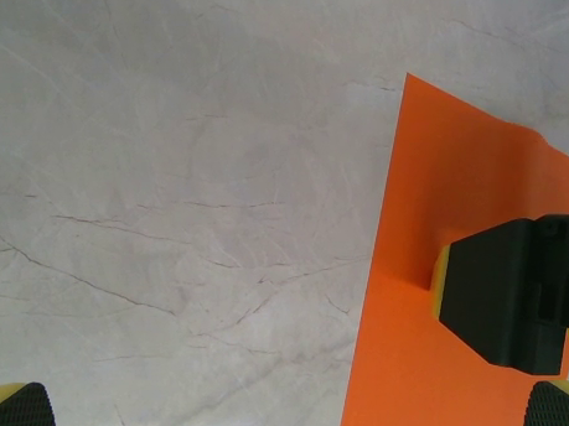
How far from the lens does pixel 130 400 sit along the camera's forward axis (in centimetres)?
17.5

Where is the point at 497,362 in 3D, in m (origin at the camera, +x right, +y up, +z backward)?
(0.085, -0.059, -0.191)

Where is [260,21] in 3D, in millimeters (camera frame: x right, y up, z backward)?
(-10, 77, -197)

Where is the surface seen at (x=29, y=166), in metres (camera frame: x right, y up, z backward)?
(-0.082, 0.015, -0.155)

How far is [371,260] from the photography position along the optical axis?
23.4cm

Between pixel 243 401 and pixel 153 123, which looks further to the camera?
pixel 243 401

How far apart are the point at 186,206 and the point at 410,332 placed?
0.138 metres

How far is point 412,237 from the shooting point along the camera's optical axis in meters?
0.248

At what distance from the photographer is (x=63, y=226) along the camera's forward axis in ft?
0.529

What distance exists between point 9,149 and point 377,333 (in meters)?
0.176

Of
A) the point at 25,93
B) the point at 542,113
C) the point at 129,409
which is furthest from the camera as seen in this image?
the point at 542,113

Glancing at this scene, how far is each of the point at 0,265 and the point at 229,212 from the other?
8.1cm

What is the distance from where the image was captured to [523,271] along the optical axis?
0.632ft

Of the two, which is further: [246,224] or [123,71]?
[246,224]

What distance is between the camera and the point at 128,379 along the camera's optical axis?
0.174 metres

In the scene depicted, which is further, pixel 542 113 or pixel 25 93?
pixel 542 113

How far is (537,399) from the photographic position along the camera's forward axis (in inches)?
3.47

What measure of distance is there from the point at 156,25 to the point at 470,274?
0.162 m

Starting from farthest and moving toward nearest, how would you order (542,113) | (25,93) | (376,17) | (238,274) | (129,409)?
(542,113), (376,17), (238,274), (129,409), (25,93)

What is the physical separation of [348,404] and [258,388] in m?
0.053

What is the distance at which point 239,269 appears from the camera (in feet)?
0.645

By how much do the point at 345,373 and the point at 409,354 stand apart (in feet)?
0.140

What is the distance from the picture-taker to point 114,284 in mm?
171
